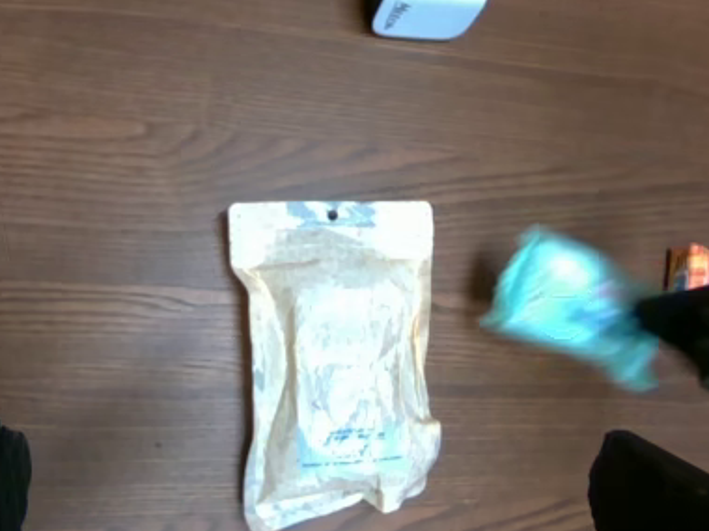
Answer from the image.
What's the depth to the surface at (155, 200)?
approx. 43.5 centimetres
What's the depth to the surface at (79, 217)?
approx. 41.4 centimetres
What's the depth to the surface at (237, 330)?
approx. 44.4 centimetres
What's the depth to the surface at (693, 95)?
approx. 63.5 centimetres
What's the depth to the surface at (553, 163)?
approx. 56.3 centimetres
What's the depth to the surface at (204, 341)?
approx. 43.4 centimetres
